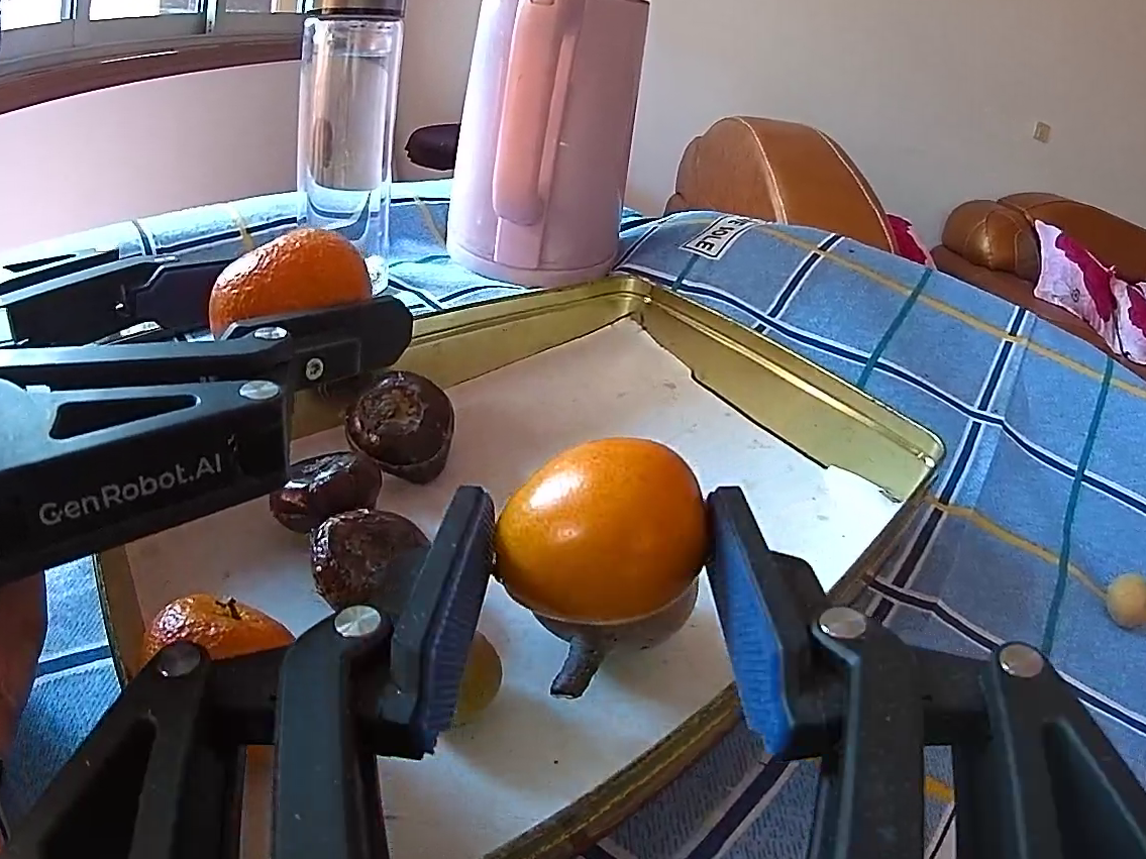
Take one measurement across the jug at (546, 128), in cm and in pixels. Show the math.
True span ≈ 12.4 cm
Endpoints: (462, 117), (630, 140)
Span in the image = √((630 − 462)² + (140 − 117)²) = 170 px
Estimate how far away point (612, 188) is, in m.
0.46
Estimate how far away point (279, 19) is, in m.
1.61
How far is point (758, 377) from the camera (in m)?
0.30
